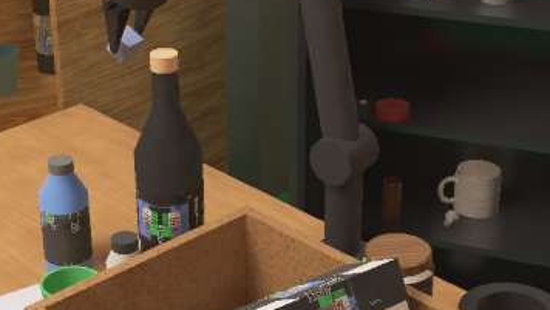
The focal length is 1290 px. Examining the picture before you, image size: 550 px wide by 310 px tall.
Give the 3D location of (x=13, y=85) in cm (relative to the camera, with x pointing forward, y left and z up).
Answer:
(227.7, 46.5, 12.4)

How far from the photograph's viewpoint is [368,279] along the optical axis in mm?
1222

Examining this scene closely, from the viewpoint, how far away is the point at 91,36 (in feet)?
6.904

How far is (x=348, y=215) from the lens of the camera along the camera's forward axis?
1480 millimetres

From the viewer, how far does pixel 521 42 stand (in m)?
2.495

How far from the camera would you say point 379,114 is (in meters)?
2.431

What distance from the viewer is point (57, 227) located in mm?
1504

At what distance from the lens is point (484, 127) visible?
7.862 ft

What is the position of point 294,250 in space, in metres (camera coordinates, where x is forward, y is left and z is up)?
(1.385, -0.021, -0.103)

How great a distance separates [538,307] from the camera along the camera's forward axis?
1404 millimetres
